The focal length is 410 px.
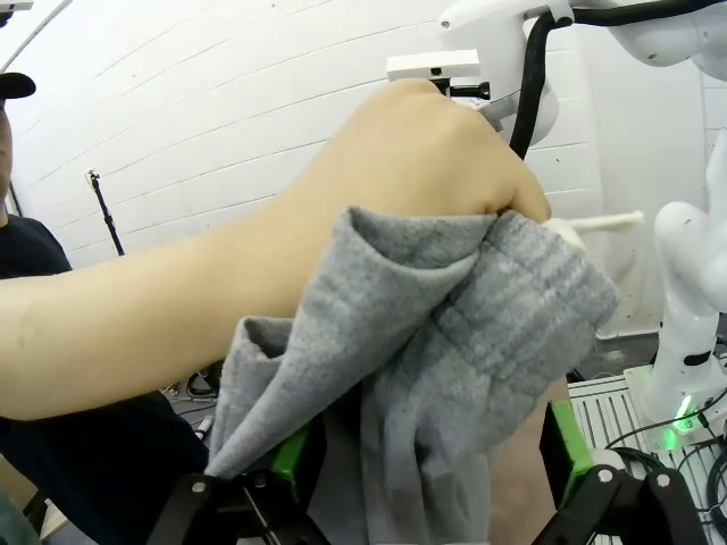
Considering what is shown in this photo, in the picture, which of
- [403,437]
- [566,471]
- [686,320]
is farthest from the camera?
[686,320]

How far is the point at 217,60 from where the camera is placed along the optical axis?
1.703 meters

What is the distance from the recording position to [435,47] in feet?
4.945

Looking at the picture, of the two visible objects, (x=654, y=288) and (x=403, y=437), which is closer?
(x=403, y=437)

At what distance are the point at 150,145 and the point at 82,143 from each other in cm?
60.9

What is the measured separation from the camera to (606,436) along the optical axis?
2.095 feet

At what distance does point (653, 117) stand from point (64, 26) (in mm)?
3232

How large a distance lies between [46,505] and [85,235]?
177.6 centimetres

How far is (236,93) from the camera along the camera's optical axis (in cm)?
175.1

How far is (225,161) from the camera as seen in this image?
1889mm

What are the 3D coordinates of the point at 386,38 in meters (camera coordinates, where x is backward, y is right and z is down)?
(-1.533, 0.102, -1.016)

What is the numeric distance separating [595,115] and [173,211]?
212.8 cm

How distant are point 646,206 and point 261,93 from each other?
1826 mm

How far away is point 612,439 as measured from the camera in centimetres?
62.3

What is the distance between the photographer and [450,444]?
0.420 feet

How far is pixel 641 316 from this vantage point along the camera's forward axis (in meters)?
1.763

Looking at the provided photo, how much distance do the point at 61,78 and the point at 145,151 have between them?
914mm

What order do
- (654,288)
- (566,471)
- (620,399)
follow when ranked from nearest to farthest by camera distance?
1. (566,471)
2. (620,399)
3. (654,288)

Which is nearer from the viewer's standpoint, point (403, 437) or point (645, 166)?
point (403, 437)

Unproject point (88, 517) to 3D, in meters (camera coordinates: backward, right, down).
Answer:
(-0.428, -0.400, 0.348)

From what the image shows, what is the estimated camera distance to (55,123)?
202.2 centimetres

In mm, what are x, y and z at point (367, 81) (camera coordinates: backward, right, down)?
(-1619, 20, -842)

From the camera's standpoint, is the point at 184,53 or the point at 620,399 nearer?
the point at 620,399
